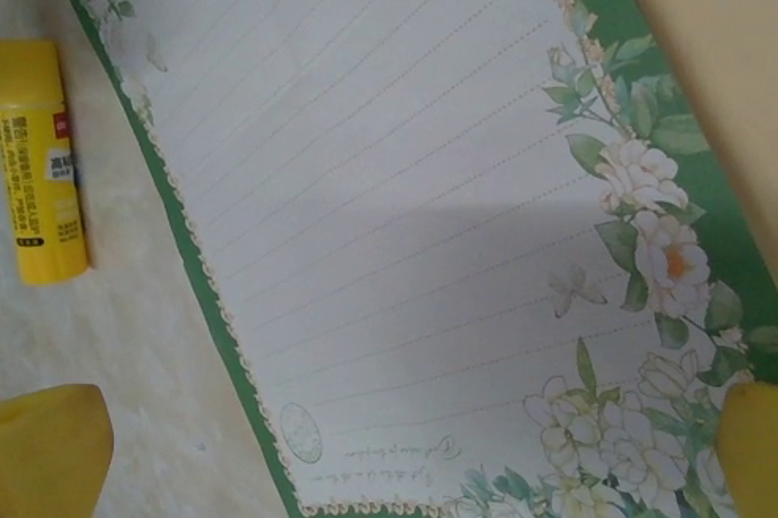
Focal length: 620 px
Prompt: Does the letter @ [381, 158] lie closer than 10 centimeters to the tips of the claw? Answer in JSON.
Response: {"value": true}

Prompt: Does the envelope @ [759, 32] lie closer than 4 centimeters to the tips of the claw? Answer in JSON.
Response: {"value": false}

